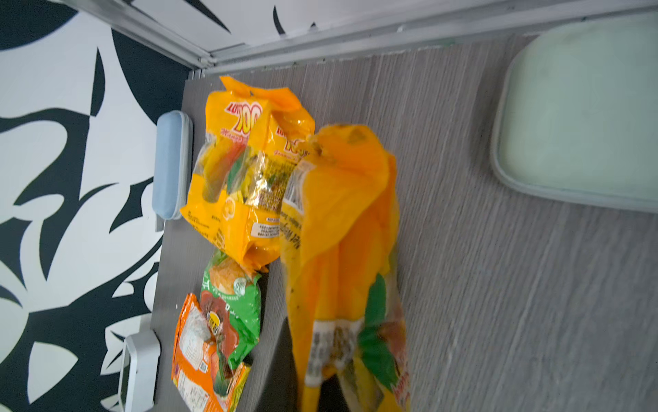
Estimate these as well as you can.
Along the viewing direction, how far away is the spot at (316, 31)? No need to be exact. I'd estimate 31 centimeters.
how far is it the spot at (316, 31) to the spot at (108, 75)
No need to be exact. Best guess: 37 centimeters.
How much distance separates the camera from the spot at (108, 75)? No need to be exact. 40 centimeters or so.
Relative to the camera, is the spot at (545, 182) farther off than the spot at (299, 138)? No
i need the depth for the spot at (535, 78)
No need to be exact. Roughly 11 centimeters from the viewpoint.
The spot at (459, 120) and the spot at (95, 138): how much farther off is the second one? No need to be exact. by 24 centimeters
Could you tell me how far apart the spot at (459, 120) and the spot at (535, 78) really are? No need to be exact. Around 5 centimeters, point to point.
